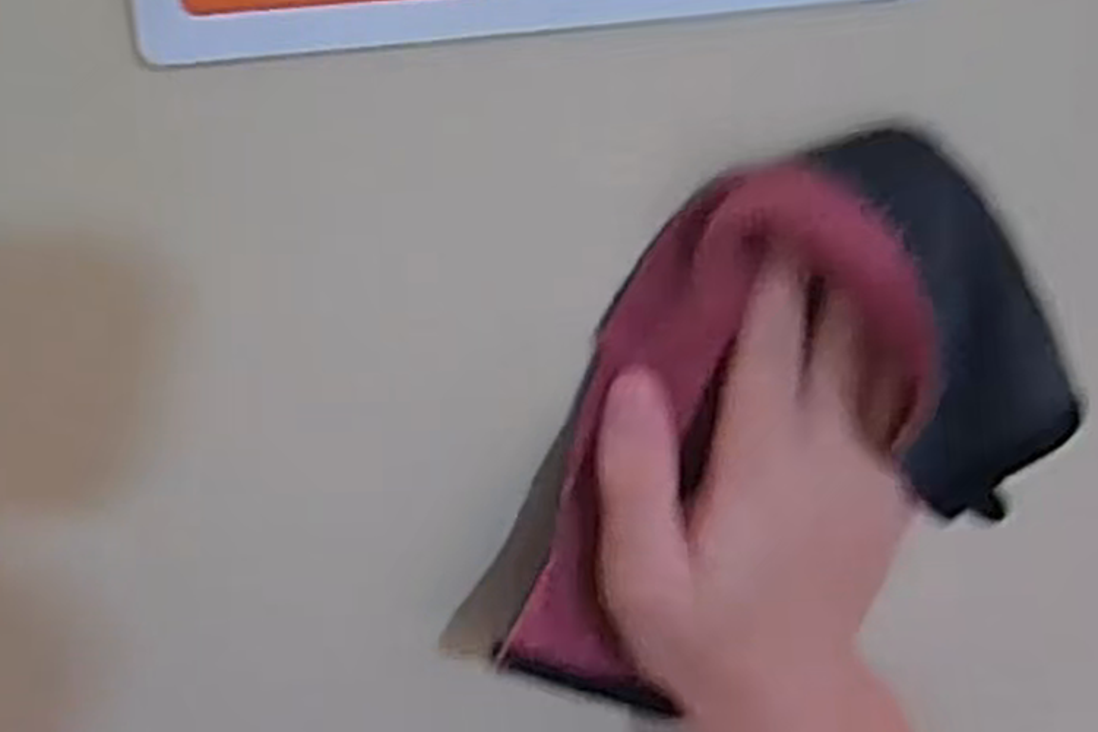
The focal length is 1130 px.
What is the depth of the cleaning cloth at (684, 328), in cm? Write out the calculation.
Opposite edges: (491, 655), (1048, 320)
Actual size ≈ 18.8 cm
Size in the image = √((1048 - 491)² + (655 - 320)²) = 650 px
Depth = focal length · actual size / size in the image = 1130 · 18.8 / 650 = 32.7 cm
